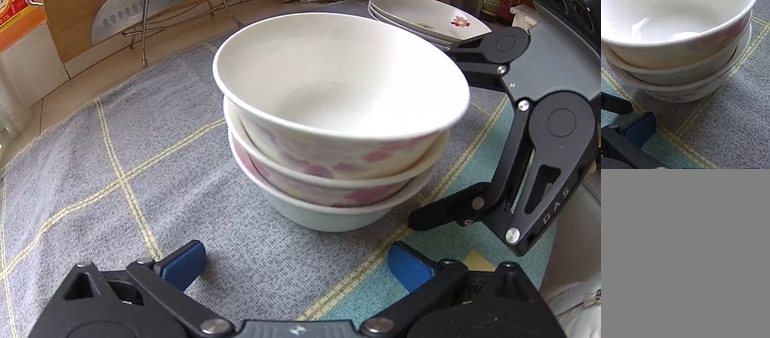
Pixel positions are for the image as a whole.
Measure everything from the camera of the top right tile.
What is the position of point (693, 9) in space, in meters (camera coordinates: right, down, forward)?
(0.005, -0.059, 0.150)

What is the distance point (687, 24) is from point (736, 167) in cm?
11.3

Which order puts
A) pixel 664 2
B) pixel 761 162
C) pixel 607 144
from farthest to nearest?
1. pixel 664 2
2. pixel 761 162
3. pixel 607 144

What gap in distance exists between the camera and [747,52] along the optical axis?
0.18 m

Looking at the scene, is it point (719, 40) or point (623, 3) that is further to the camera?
point (623, 3)

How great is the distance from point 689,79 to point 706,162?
0.220 ft

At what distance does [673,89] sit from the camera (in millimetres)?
114

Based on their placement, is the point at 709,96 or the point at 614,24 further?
the point at 709,96

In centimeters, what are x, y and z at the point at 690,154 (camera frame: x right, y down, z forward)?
(0.3, 5.2, 14.2)

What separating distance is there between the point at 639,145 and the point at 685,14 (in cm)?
10.3

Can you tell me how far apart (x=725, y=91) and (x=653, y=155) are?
79 mm

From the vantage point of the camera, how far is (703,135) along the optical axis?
149mm

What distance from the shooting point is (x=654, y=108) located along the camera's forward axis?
0.17m

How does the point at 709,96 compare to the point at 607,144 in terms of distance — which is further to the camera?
the point at 709,96

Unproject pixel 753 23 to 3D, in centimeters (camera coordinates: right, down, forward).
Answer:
(7.4, -6.8, 20.3)

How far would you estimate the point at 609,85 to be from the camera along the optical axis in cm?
18.5

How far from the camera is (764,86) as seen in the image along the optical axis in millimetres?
162

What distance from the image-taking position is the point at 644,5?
149mm

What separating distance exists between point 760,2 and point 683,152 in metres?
0.20

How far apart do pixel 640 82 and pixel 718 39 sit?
0.05m

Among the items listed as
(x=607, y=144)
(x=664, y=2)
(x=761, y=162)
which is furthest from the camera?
(x=664, y=2)

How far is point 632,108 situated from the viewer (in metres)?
0.17

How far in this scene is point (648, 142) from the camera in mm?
151
